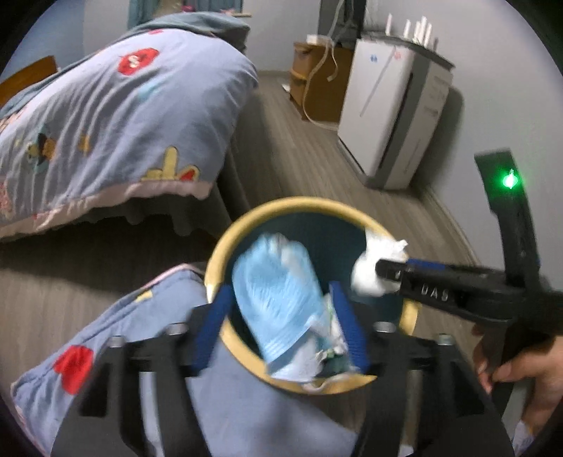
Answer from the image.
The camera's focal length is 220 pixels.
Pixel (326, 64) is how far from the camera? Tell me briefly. Seen from the camera, pixel (326, 64) lies at a depth of 886 mm.
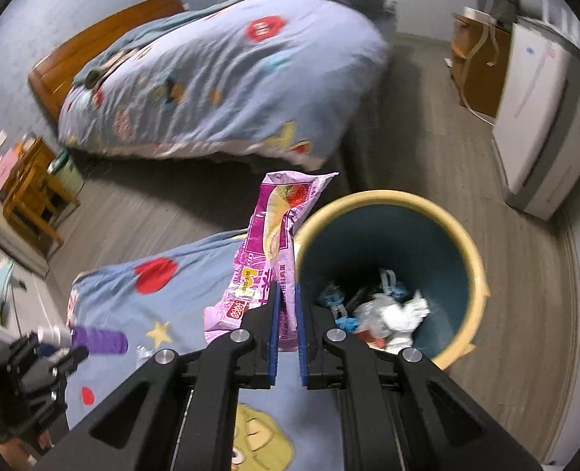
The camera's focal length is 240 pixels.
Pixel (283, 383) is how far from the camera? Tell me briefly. Seen from the camera, pixel (283, 383) lies at a depth of 241 mm.
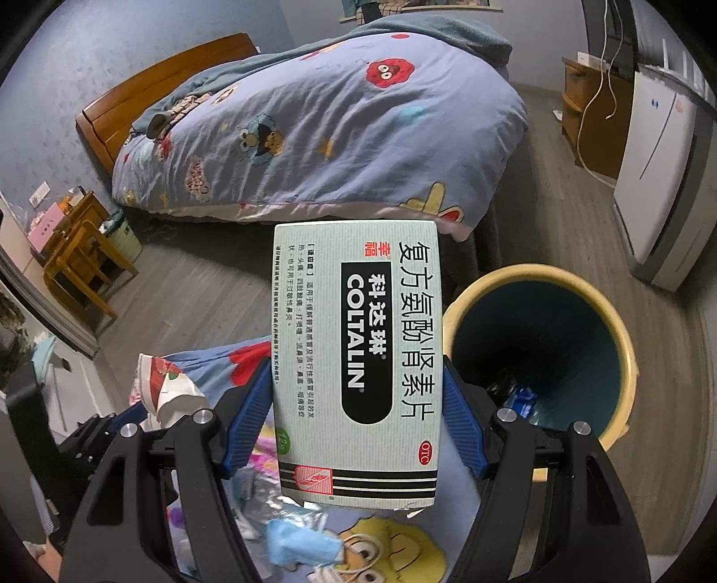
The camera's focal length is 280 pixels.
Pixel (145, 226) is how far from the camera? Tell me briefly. Seen from the camera, pixel (145, 226) lies at a depth of 1346 mm.
